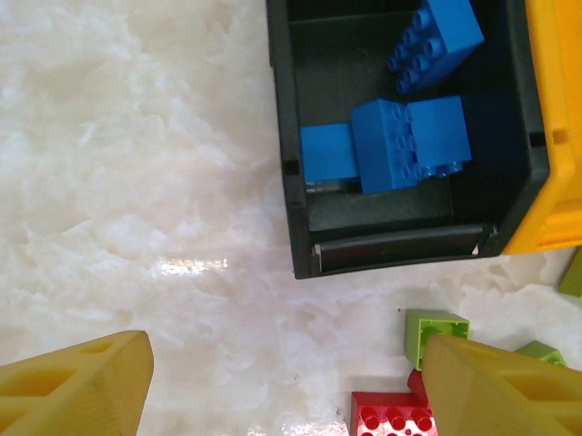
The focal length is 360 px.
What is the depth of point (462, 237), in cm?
19.3
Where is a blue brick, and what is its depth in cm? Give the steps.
Position in the image: (328, 152)
Endpoints: (326, 124), (331, 180)
Apparent size = sqrt((331 - 326)^2 + (180 - 124)^2) = 56 px
Real size: about 3.2 cm
Depth = focal length * real size / apparent size = 360 * 3.2 / 56 = 20.6 cm
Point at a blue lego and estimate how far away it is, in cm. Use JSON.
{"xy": [443, 34], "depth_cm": 17.5}
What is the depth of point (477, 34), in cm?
17.6
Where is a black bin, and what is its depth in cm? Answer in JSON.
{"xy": [330, 47], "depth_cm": 24.0}
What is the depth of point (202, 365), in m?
0.237
